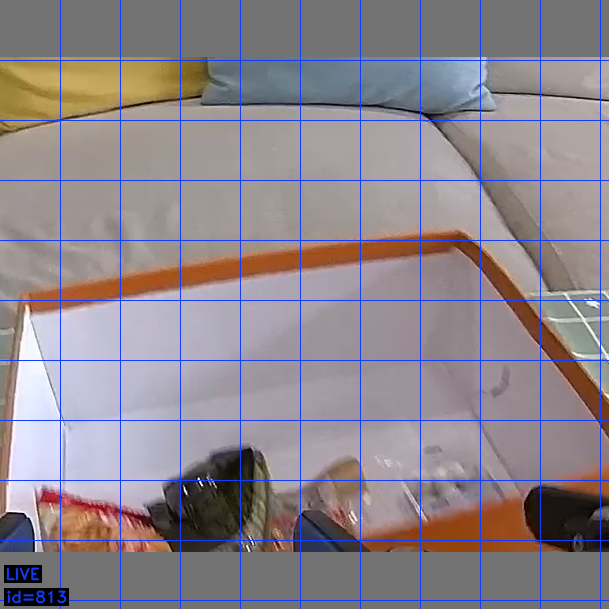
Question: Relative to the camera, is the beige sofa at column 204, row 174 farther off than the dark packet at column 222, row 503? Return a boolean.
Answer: True

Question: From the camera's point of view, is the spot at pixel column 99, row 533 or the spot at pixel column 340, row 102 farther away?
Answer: The spot at pixel column 340, row 102.

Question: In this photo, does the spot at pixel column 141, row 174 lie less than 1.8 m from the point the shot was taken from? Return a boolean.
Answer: True

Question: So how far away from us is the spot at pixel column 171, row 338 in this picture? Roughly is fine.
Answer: 0.41 m.

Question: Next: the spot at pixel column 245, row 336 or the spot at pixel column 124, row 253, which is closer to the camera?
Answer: The spot at pixel column 245, row 336.

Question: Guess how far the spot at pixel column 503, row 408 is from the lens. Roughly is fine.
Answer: 0.40 m.

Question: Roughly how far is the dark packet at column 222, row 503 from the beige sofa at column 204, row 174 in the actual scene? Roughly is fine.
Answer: 0.49 m.

